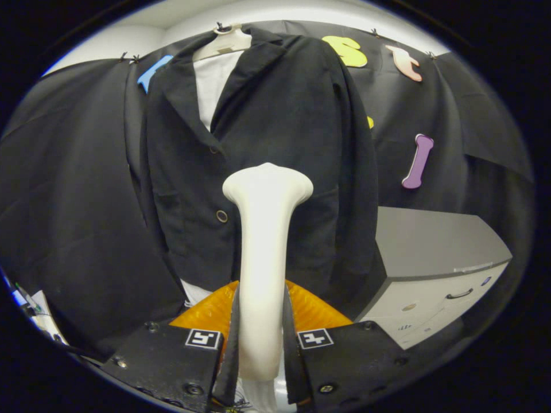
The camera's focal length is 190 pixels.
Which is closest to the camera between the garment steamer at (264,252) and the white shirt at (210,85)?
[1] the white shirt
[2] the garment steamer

[2] the garment steamer

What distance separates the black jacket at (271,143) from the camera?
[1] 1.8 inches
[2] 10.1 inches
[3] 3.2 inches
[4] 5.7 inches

[2] 10.1 inches

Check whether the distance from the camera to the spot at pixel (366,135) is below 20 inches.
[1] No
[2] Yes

[2] Yes

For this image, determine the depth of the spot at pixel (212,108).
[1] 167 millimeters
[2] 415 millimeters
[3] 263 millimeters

[3] 263 millimeters

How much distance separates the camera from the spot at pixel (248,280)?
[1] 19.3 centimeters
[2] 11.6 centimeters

[2] 11.6 centimeters

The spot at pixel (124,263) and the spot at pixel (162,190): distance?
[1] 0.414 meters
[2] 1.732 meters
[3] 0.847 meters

[3] 0.847 meters

